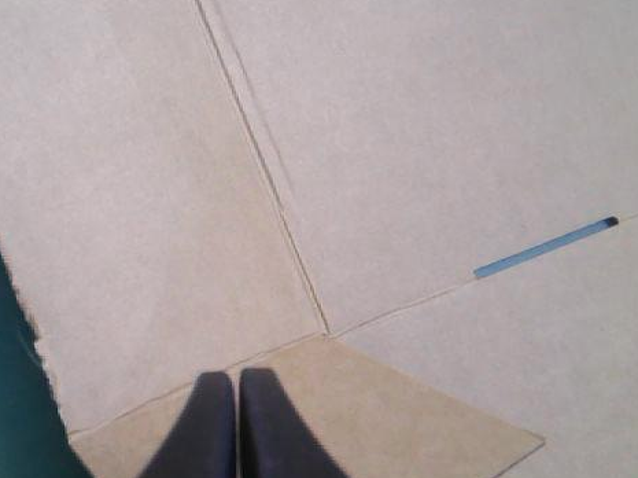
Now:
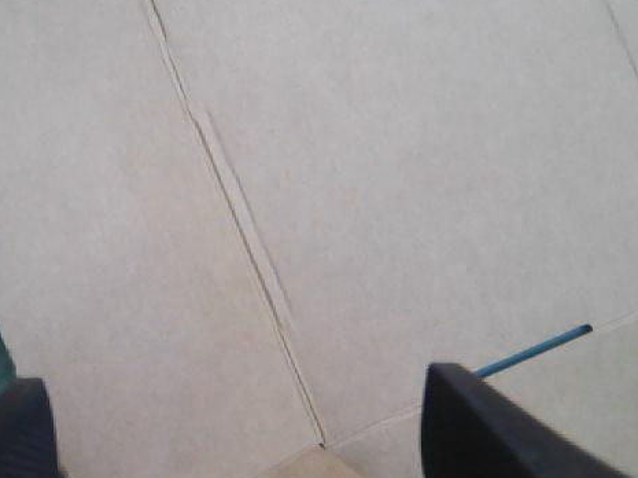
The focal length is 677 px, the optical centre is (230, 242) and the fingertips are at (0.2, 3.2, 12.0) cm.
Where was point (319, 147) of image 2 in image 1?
[325, 26]
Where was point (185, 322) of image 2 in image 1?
[176, 186]
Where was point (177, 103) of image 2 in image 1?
out of view
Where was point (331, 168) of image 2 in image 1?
[338, 47]
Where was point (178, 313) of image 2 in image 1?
[168, 176]
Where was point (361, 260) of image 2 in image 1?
[370, 142]
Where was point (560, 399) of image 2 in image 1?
[590, 294]
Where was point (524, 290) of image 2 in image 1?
[545, 179]
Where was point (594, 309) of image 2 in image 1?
[619, 201]
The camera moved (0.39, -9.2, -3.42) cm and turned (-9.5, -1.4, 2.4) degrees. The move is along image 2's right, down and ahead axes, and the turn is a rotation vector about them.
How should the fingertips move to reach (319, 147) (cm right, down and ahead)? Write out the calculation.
Same point in image 1: (325, 26)
Lens distortion: small
Without the rotation = (325, 26) rotated by (9.5, 1.4, -2.4) degrees = (337, -112)
Parallax in y = -112 − 147 = -259 px
Pixels from centre = -112 − 242 = -354 px
Depth = (focal length × move down − pixels from centre × move ahead) / parallax = (677 × (-9.2) − (-354) × (-3.42)) / (-259) = (-6228.4 − 1210.68) / (-259) = -7439.08 / (-259) = 28.7 cm
Right of the camera = (x − centre x) × depth / focal length = (319 − 230) × 28.7 / 677 = 3.8 cm
Down from the camera = (y − centre y) × depth / focal length = (147 − 242) × 28.7 / 677 = -4.0 cm
From the fingertips = (right, down, depth) − fingertips = (3.8, -4.0, 28.7) − (0.2, 3.2, 12.0) = (3.6, -7.2, 16.7) cm
Between the fingers? no
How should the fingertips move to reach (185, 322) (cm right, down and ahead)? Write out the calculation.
Same point in image 1: (176, 186)
Lens distortion: small
Without the rotation = (176, 186) rotated by (9.5, 1.4, -2.4) degrees = (187, 73)
Parallax in y = 73 − 322 = -249 px
Pixels from centre = 73 − 242 = -169 px
Depth = (focal length × move down − pixels from centre × move ahead) / parallax = (677 × (-9.2) − (-169) × (-3.42)) / (-249) = (-6228.4 − 577.98) / (-249) = -6806.38 / (-249) = 27.3 cm
Right of the camera = (x − centre x) × depth / focal length = (185 − 230) × 27.3 / 677 = -1.8 cm
Down from the camera = (y − centre y) × depth / focal length = (322 − 242) × 27.3 / 677 = 3.2 cm
From the fingertips = (right, down, depth) − fingertips = (-1.8, 3.2, 27.3) − (0.2, 3.2, 12.0) = (-2.0, 0.0, 15.3) cm
Between the fingers? no
